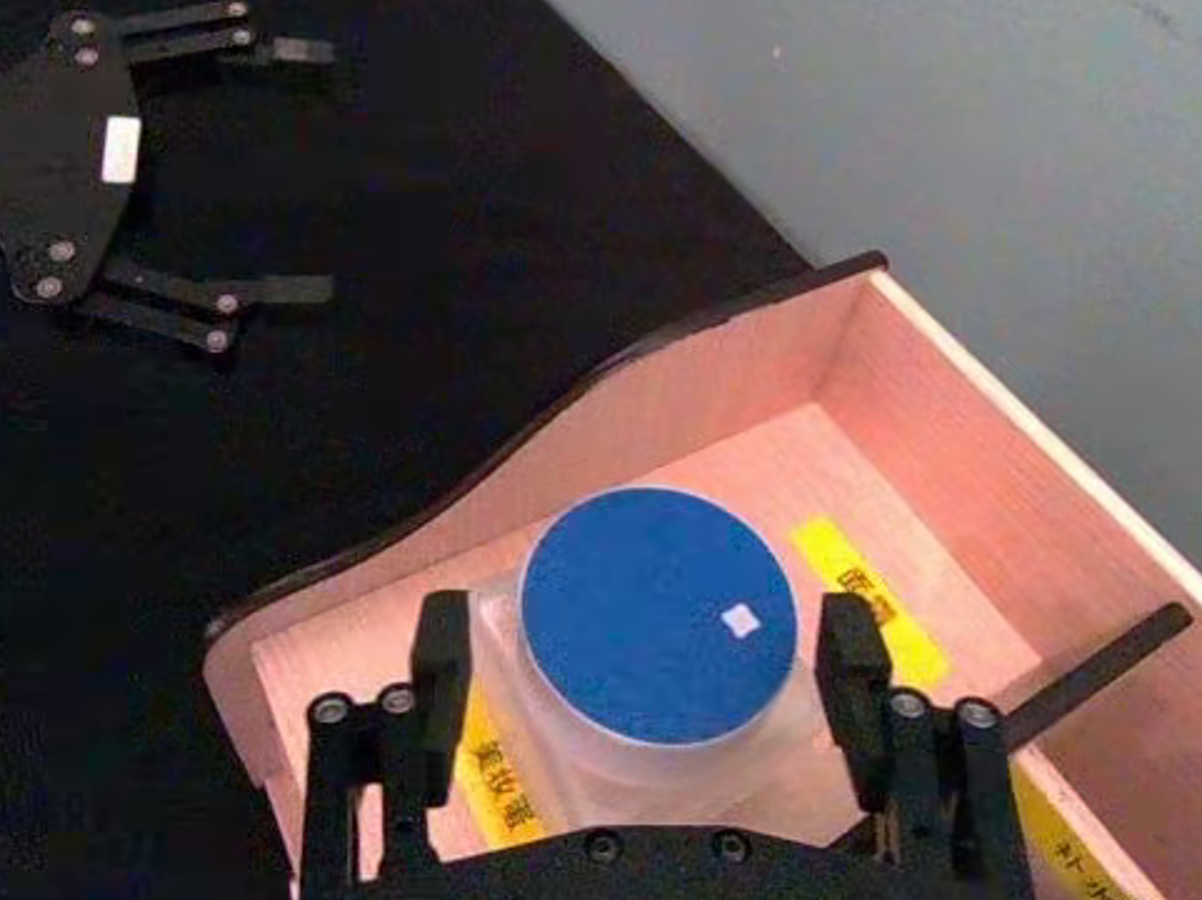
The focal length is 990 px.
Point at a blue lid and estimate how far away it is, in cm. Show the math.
Position in the image: (648, 613)
Opposite edges: (538, 547), (781, 686)
Size in the image = √((781 − 538)² + (686 − 547)²) = 280 px
Actual size ≈ 5.1 cm
Depth = focal length × actual size ÷ size in the image = 990 × 5.1 ÷ 280 = 18.0 cm
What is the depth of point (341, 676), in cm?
22.4
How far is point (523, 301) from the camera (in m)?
0.433
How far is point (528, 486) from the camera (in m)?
0.244
